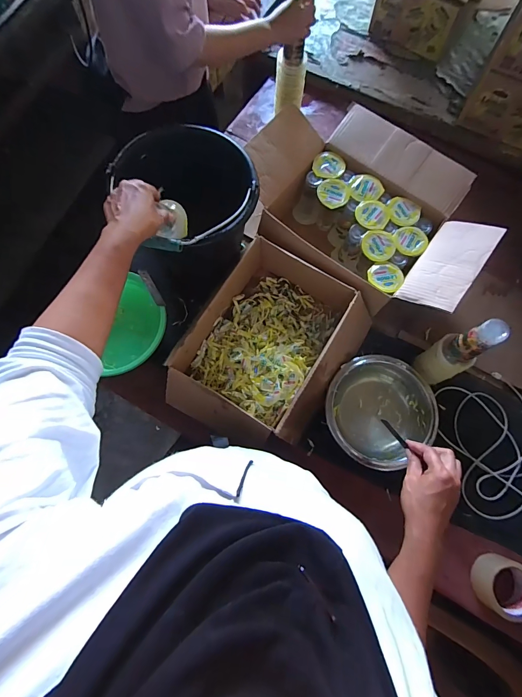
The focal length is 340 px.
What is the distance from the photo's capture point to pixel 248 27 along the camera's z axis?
0.70m

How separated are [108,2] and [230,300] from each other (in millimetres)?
634

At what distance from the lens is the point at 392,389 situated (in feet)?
2.40

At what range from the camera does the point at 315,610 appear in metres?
0.22

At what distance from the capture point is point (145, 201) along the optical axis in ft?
1.57

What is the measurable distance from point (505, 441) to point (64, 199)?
1782 millimetres

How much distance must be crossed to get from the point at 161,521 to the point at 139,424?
135.2cm

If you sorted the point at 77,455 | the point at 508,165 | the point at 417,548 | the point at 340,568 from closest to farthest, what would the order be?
the point at 340,568 → the point at 77,455 → the point at 417,548 → the point at 508,165

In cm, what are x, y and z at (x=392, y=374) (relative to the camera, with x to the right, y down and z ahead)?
(28.4, 5.5, 72.3)

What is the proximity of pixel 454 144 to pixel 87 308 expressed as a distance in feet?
3.54

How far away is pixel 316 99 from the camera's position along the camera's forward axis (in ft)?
3.29

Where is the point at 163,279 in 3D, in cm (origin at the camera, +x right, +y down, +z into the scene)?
(-24.2, -17.3, 84.9)

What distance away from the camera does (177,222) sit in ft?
2.04

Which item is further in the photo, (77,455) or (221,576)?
(77,455)

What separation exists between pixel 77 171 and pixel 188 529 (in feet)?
5.45

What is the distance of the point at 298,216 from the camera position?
86.7cm

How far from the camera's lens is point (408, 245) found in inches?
28.61

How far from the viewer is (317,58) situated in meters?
1.00

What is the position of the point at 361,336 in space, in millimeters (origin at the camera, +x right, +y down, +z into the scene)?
(222, -27, 740)

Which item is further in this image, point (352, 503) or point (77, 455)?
point (352, 503)

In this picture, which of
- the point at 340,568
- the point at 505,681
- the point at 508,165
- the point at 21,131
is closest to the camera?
the point at 340,568

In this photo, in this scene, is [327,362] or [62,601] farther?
[327,362]

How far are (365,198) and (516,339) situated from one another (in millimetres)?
486
